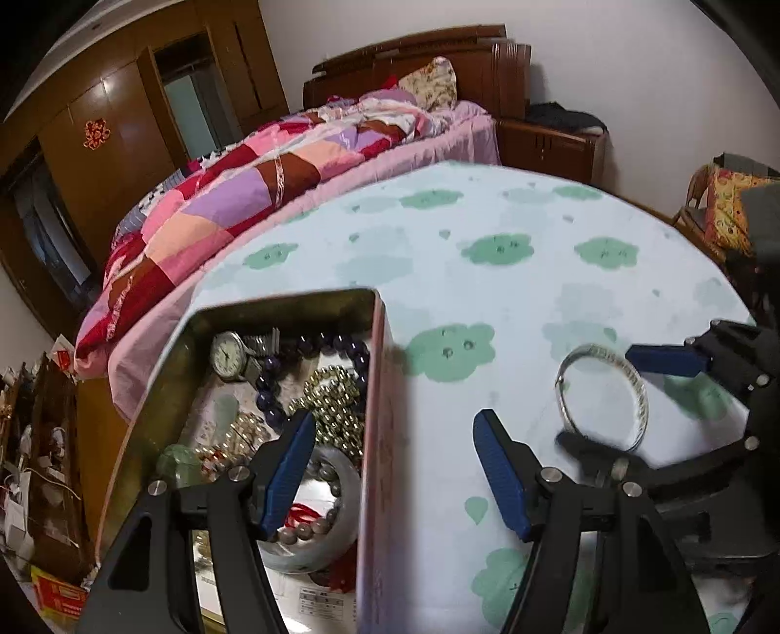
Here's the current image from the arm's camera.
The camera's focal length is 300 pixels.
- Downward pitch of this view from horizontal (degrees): 47
